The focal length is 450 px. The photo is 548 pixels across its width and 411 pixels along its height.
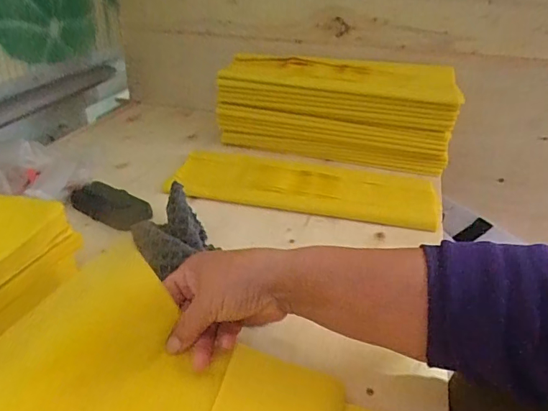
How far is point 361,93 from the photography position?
692 millimetres

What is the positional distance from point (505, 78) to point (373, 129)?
27.5 centimetres

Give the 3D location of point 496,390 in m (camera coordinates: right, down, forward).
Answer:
(0.156, 0.130, 0.312)

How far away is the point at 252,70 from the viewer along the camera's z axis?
2.450 ft

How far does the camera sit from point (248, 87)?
729 mm

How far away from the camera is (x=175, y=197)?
19.75 inches

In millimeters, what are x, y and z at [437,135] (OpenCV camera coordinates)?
(255, -109, 694)

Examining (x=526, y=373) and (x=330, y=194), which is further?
(x=330, y=194)

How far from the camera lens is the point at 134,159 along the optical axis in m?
0.699

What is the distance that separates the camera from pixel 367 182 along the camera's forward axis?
651 mm

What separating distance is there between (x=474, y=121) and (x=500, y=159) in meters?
0.097

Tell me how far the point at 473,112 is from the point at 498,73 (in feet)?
0.249

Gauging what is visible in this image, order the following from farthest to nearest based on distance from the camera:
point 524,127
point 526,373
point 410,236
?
point 524,127 > point 410,236 > point 526,373

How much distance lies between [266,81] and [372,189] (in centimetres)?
25.8

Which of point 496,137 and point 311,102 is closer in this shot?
point 311,102

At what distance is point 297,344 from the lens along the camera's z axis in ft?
1.296

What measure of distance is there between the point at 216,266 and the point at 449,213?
0.661 m

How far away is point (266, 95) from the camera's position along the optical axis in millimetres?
725

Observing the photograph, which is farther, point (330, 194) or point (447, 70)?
point (447, 70)

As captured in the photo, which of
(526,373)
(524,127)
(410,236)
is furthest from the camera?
(524,127)

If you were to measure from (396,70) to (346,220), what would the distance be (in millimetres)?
304

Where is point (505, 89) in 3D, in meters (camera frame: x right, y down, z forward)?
(0.404, -0.203, 0.779)

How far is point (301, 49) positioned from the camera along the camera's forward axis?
91.2 cm
